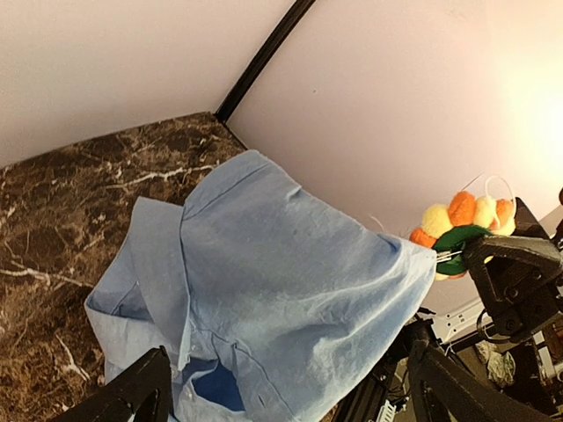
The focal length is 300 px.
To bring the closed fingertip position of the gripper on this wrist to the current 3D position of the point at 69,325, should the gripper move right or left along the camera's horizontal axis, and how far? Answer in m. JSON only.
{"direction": "left", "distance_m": 0.280}

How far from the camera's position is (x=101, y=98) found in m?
0.462

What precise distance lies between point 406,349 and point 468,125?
0.522 metres

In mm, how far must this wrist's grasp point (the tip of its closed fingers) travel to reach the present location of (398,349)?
624

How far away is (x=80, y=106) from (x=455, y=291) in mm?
976

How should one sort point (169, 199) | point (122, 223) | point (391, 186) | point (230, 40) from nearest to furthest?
1. point (122, 223)
2. point (169, 199)
3. point (230, 40)
4. point (391, 186)

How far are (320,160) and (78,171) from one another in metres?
0.581

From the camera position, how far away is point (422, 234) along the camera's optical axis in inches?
5.89

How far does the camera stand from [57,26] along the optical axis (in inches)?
11.03

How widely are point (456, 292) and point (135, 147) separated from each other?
883 mm

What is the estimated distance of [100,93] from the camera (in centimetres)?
45.3

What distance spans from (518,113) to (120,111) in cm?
85.6

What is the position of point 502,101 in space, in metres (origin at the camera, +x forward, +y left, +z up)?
(0.511, -0.500, 0.239)

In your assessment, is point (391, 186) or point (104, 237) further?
point (391, 186)

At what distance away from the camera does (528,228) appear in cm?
17.2

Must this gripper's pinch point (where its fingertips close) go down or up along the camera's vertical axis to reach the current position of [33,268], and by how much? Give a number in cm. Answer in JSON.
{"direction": "down", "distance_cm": 3.0}

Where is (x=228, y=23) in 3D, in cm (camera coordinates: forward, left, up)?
(56.1, 10.6, 40.0)

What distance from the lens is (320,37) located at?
2.195ft

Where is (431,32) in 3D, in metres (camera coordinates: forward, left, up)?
(0.536, -0.345, 0.397)

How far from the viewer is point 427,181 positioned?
66.9 cm

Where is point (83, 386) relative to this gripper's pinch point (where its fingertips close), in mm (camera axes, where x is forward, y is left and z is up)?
(188, 248, -170)

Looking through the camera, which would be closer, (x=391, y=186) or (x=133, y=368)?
(x=133, y=368)

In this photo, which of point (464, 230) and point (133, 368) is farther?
point (464, 230)

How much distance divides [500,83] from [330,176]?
0.498 metres

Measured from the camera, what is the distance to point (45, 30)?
0.268m

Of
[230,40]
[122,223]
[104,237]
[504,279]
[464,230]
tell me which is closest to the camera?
[464,230]

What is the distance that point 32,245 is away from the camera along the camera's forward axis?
337 millimetres
